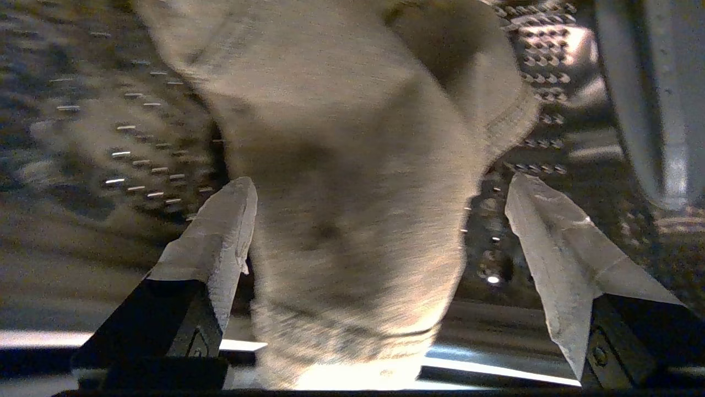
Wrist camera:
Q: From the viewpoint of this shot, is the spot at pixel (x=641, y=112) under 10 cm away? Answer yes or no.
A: No
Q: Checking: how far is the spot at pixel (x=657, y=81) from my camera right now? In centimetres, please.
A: In camera coordinates, the spot at pixel (x=657, y=81) has a depth of 25.8 cm.
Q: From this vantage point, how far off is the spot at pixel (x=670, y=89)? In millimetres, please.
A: The spot at pixel (x=670, y=89) sits 252 mm from the camera.
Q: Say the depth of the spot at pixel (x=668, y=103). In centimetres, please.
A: Measured from the camera, the spot at pixel (x=668, y=103) is 25.2 cm away.
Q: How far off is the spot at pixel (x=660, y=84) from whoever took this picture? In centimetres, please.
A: Looking through the camera, the spot at pixel (x=660, y=84) is about 25.6 cm away.
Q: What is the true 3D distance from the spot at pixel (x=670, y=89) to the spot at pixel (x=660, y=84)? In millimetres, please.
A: The estimated distance from the spot at pixel (x=660, y=84) to the spot at pixel (x=670, y=89) is 7 mm.
